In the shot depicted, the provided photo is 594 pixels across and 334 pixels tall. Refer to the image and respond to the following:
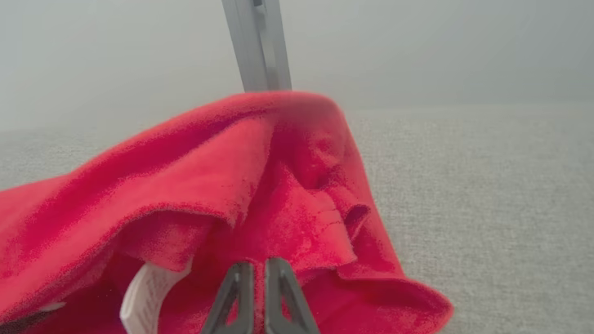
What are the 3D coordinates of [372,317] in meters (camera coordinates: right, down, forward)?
(0.025, 0.051, 0.133)

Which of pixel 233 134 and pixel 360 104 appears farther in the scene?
pixel 360 104

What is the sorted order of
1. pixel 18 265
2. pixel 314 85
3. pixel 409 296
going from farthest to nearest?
pixel 314 85
pixel 409 296
pixel 18 265

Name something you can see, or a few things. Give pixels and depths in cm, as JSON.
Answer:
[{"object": "metal post", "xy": [246, 1], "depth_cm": 55.7}]

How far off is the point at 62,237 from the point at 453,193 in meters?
0.18

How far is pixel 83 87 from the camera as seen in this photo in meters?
0.69

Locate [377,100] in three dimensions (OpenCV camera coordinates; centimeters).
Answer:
(10.8, -8.9, 59.5)

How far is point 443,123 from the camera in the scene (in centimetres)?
26.9

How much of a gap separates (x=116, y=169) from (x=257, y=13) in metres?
0.51

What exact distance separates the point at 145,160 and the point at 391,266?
92 millimetres

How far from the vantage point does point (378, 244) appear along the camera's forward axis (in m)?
0.14

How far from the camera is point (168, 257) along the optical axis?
8.7 centimetres

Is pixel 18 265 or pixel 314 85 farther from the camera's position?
pixel 314 85

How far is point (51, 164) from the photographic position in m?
0.30

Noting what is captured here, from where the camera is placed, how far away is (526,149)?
0.23 meters

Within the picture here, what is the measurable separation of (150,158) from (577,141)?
229 mm

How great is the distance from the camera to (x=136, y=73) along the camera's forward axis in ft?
2.12

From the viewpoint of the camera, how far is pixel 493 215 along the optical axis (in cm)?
18.9
